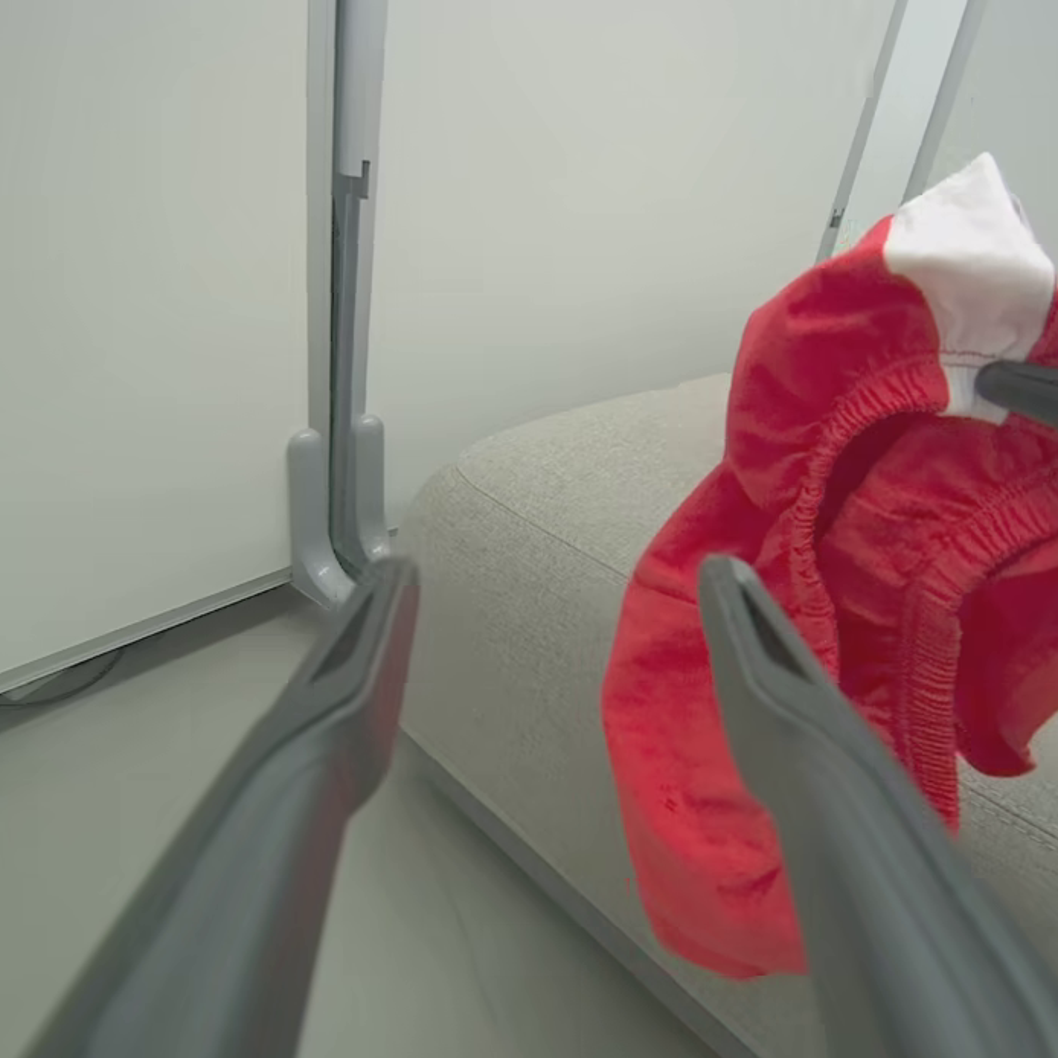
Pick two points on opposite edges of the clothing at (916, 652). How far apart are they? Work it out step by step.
Real size ~ 13.2 cm
Edge pixels: (725, 436), (1022, 772)
Apparent size = sqrt((1022 - 725)**2 + (772 - 436)**2) = 448 px
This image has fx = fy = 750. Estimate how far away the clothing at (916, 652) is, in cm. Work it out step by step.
Distance = focal length * real size / apparent size = 750 * 13.2 / 448 = 22.1 cm
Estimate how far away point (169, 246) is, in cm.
60.1
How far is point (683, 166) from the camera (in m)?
1.06
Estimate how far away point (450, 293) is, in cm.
84.9
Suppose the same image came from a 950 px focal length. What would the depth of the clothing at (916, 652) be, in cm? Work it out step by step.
Distance = focal length * real size / apparent size = 950 * 13.2 / 448 = 28.0 cm
